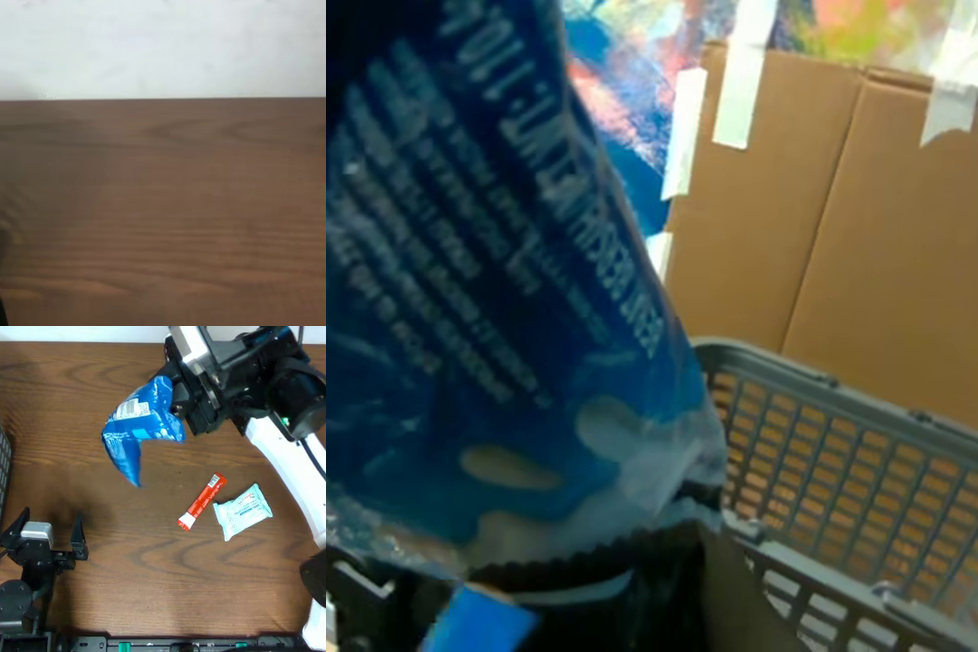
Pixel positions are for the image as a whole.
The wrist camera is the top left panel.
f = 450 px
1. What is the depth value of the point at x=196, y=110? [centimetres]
59.1 cm
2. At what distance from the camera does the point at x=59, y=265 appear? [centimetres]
35.9 cm
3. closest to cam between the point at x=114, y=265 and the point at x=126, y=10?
The point at x=114, y=265
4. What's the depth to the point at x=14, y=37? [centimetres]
60.2 cm
